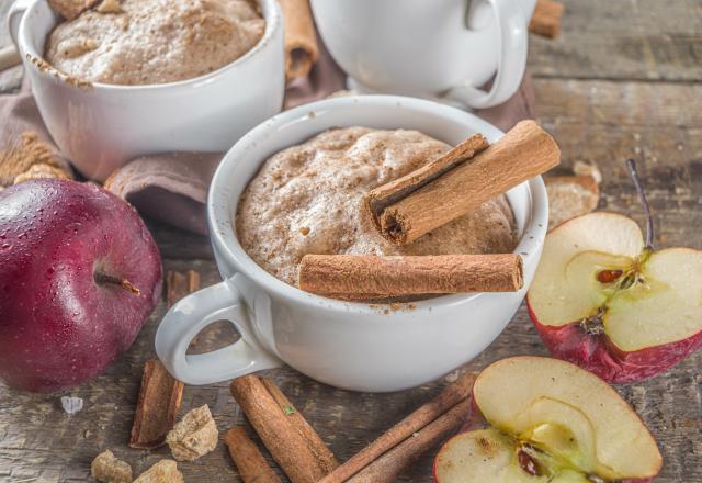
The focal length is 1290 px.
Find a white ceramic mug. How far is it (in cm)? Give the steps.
Pixel: (324, 319)
Edge pixels: (156, 339), (547, 204)
Apparent span = sqrt((547 - 156)^2 + (339 - 204)^2) = 414 px
Actual span ≈ 12.5 cm
Depth = focal length * actual span / apparent span = 1290 * 12.5 / 414 = 38.9 cm
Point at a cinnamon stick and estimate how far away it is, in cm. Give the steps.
Pixel: (409, 273)
Edge pixels: (299, 276), (521, 273)
Apparent span = sqrt((521 - 299)^2 + (276 - 273)^2) = 222 px
Actual span ≈ 6.4 cm
Depth = focal length * actual span / apparent span = 1290 * 6.4 / 222 = 37.2 cm
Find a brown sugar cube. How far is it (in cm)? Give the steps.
Pixel: (193, 435)
Edge pixels: (176, 458), (211, 414)
Apparent span = sqrt((211 - 176)^2 + (458 - 414)^2) = 56 px
Actual span ≈ 1.7 cm
Depth = focal length * actual span / apparent span = 1290 * 1.7 / 56 = 39.2 cm
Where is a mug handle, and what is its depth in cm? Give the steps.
Pixel: (197, 321)
Edge pixels: (158, 326), (282, 363)
Apparent span = sqrt((282 - 158)^2 + (363 - 326)^2) = 129 px
Actual span ≈ 3.9 cm
Depth = focal length * actual span / apparent span = 1290 * 3.9 / 129 = 39.0 cm
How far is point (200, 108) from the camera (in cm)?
45.5
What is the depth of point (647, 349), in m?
0.40
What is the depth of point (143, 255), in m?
0.43
